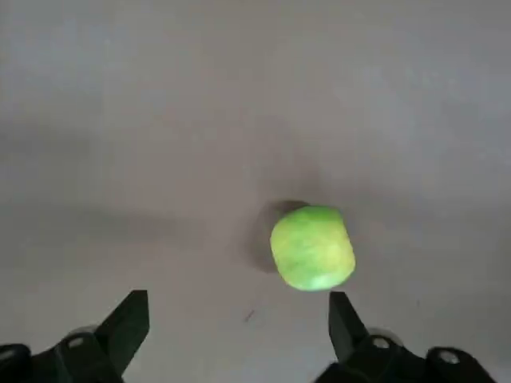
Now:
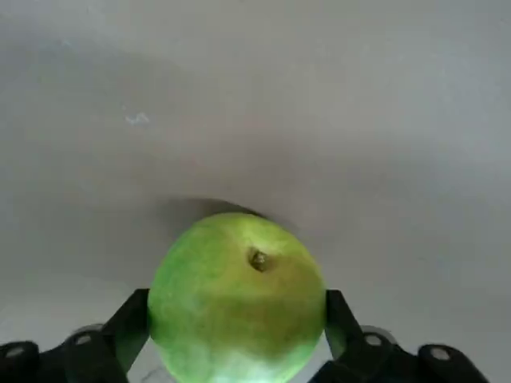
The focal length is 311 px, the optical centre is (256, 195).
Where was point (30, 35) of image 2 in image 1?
[194, 135]
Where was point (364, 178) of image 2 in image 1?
[355, 185]
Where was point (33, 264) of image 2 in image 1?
[184, 250]
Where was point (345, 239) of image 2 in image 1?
[350, 220]
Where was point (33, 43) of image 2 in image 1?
[195, 139]
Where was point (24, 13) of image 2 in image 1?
[192, 127]
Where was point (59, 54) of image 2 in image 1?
[206, 142]
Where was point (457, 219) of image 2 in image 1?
[408, 202]
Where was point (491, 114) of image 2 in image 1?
[413, 147]
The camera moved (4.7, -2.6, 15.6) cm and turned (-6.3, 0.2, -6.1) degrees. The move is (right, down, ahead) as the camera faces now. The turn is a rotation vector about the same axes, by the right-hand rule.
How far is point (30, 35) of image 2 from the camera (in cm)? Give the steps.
In image 1: (194, 135)
Lens distortion: small
Without the rotation = (194, 135) rotated by (6.3, -0.2, 6.1) degrees = (200, 92)
Shift in x = 200 - 30 = 170 px
Pixels from centre = 200 - 256 = -56 px
Depth = (focal length * move right - pixels from centre * move ahead) / shift = (311 * 4.7 - (-56) * 15.6) / 170 = (1461.7 - (-873.6)) / 170 = 2335.3 / 170 = 13.7 cm
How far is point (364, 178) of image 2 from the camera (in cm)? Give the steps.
In image 1: (355, 185)
Lens distortion: small
Without the rotation = (355, 185) rotated by (6.3, -0.2, 6.1) degrees = (357, 161)
Shift in y = 161 - 178 = -17 px
Pixels from centre = 161 - 195 = -34 px
Depth = (focal length * move down - pixels from centre * move ahead) / shift = (311 * (-2.6) - (-34) * 15.6) / (-17) = (-808.6 - (-530.4)) / (-17) = -278.2 / (-17) = 16.4 cm
